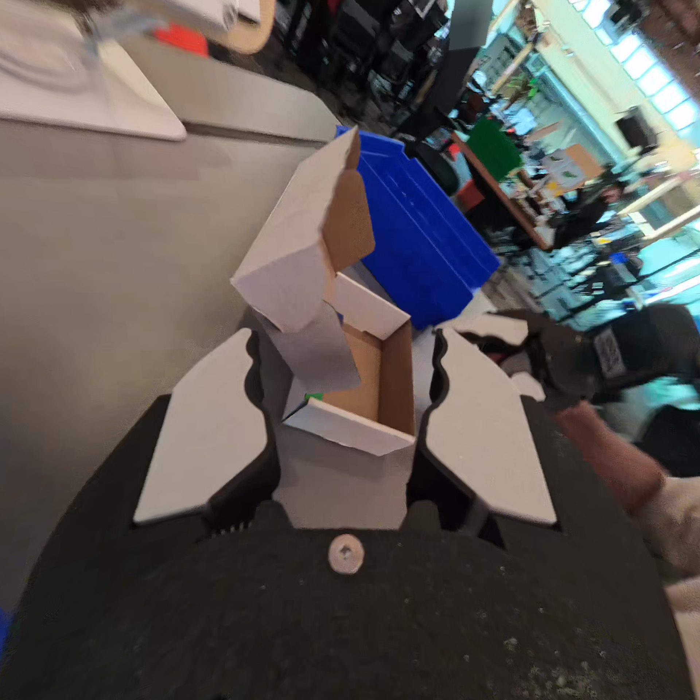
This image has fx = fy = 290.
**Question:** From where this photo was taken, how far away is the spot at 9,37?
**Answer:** about 10.3 inches

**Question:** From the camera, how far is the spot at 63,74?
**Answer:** about 11.0 inches

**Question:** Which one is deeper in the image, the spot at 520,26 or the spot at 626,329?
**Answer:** the spot at 520,26

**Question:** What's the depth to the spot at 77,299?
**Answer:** about 8.1 inches

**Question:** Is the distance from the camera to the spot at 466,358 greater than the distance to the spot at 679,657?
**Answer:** yes

